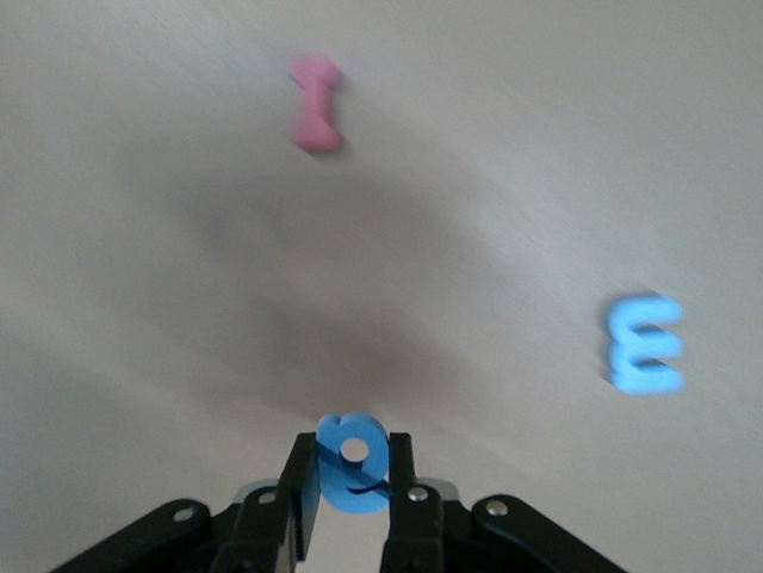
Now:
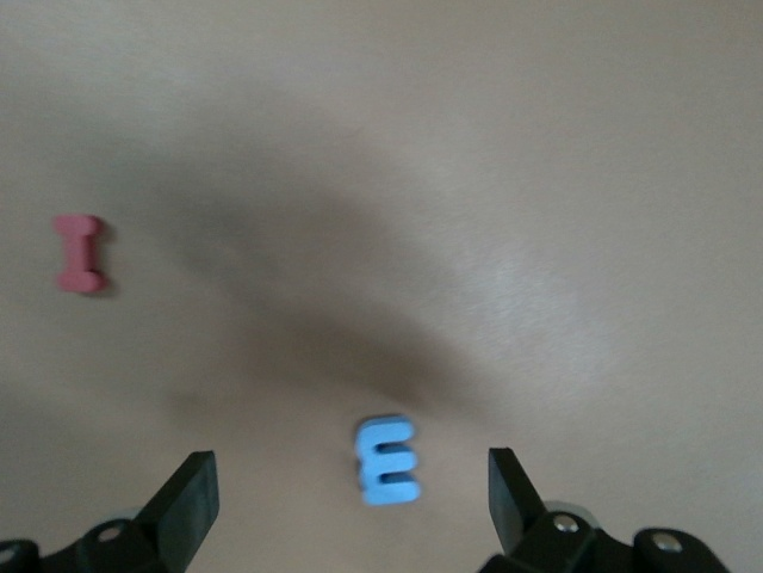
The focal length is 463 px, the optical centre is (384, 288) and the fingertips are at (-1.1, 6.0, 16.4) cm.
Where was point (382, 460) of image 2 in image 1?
[640, 344]
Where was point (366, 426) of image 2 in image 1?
[620, 304]
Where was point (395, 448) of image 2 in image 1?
[656, 332]
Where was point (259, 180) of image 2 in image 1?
out of view
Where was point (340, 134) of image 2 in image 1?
out of view
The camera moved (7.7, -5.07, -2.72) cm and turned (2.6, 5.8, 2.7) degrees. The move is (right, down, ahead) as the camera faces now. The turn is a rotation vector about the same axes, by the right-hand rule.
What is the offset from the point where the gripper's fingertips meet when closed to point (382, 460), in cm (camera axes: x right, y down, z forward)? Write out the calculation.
Match in image 1: (640, 344)
Lens distortion: small
Without the rotation = (640, 344) rotated by (-2.6, -5.8, -2.7) degrees = (586, 352)
Shift in x = 586 − 382 = 204 px
Pixels from centre = 586 − 384 = 202 px
Depth = (focal length × move right − pixels from centre × move ahead) / shift = (463 × 7.7 − 202 × (-2.72)) / 204 = (3565.1 − (-549.44)) / 204 = 4114.54 / 204 = 20.2 cm
Right of the camera = (x − centre x) × depth / focal length = (382 − 384) × 20.2 / 463 = -0.1 cm
Down from the camera = (y − centre y) × depth / focal length = (460 − 288) × 20.2 / 463 = 7.5 cm
From the fingertips = (right, down, depth) − fingertips = (-0.1, 7.5, 20.2) − (-1.1, 6.0, 16.4) = (1.0, 1.5, 3.8) cm
Is that point where the fingertips would close? no
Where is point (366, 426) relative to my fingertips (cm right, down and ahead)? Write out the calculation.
Match in image 1: (620, 304)
Lens distortion: small
Without the rotation = (620, 304) rotated by (-2.6, -5.8, -2.7) degrees = (565, 314)
Shift in x = 565 − 366 = 199 px
Pixels from centre = 565 − 384 = 181 px
Depth = (focal length × move right − pixels from centre × move ahead) / shift = (463 × 7.7 − 181 × (-2.72)) / 199 = (3565.1 − (-492.32)) / 199 = 4057.42 / 199 = 20.4 cm
Right of the camera = (x − centre x) × depth / focal length = (366 − 384) × 20.4 / 463 = -0.8 cm
Down from the camera = (y − centre y) × depth / focal length = (426 − 288) × 20.4 / 463 = 6.1 cm
From the fingertips = (right, down, depth) − fingertips = (-0.8, 6.1, 20.4) − (-1.1, 6.0, 16.4) = (0.3, 0.1, 4.0) cm
Is that point where the fingertips would close? no
